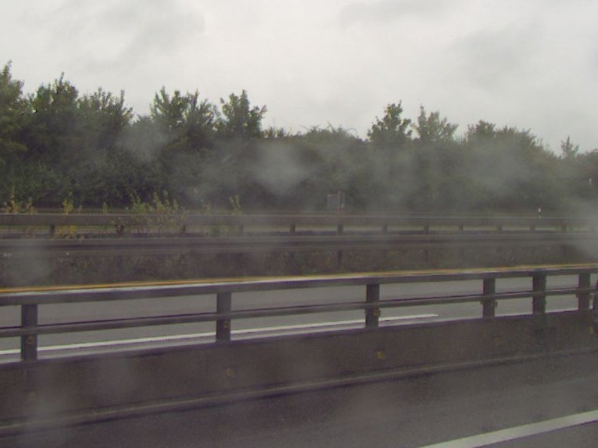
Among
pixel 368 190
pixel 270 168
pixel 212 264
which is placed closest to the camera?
pixel 212 264

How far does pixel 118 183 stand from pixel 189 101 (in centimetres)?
785

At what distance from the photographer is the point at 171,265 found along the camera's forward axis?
13631 mm

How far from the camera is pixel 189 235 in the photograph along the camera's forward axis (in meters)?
13.9

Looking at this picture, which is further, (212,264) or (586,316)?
(212,264)

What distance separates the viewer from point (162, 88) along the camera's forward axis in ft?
142

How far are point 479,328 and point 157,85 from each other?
39.0 m

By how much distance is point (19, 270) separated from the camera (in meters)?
12.1

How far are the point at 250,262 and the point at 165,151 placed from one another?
2886 centimetres

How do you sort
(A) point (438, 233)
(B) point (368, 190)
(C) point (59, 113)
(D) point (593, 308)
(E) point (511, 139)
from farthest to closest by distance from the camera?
(E) point (511, 139)
(B) point (368, 190)
(C) point (59, 113)
(A) point (438, 233)
(D) point (593, 308)

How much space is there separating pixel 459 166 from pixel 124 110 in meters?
26.5

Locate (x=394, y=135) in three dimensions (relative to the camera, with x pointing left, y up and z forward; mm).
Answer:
(-6810, 6286, 55855)

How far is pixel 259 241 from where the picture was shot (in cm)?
1487

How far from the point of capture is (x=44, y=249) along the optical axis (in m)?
12.1

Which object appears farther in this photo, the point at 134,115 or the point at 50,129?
the point at 134,115

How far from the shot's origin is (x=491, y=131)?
62186 mm

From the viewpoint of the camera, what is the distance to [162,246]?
13.4 metres

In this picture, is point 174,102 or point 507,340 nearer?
point 507,340

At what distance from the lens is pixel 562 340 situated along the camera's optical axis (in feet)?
19.5

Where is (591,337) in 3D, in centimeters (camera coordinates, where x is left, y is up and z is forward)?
(-209, -79, 582)

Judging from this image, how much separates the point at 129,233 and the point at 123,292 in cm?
285

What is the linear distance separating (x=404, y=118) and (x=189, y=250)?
140 feet

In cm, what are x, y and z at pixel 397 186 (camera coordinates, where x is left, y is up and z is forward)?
(-650, 251, 5225)
